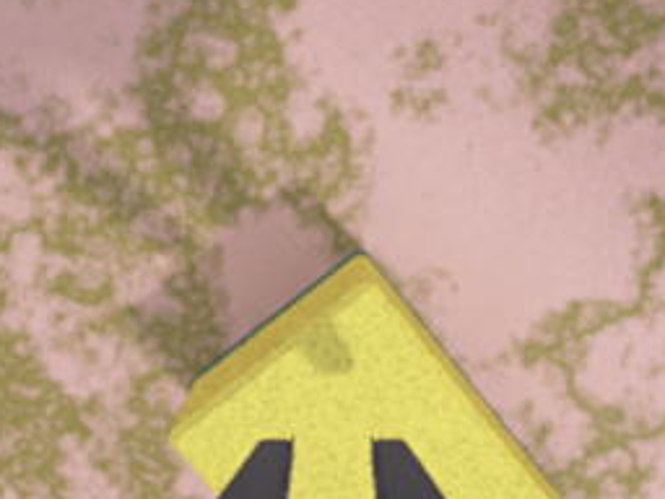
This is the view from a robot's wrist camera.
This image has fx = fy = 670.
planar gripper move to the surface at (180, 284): Left: 0.041 meters; up: 0.021 meters
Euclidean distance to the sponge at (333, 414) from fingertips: 0.018 meters
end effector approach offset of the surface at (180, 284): 0.053 meters
